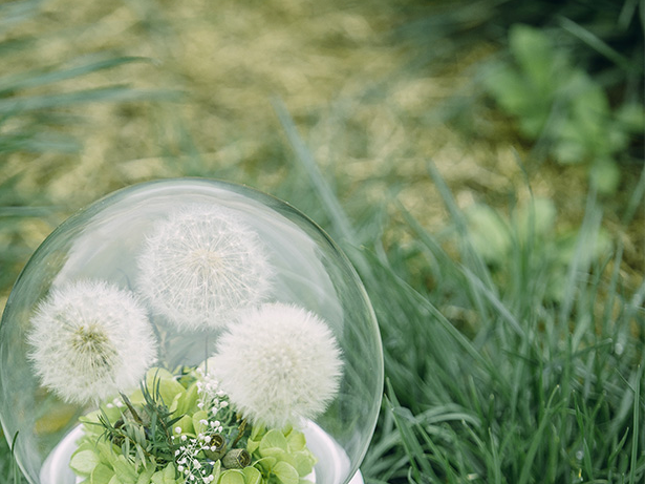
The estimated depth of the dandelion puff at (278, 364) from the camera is 36.5 centimetres.
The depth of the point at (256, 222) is 38.4 centimetres.
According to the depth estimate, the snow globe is 37.7 centimetres from the camera.
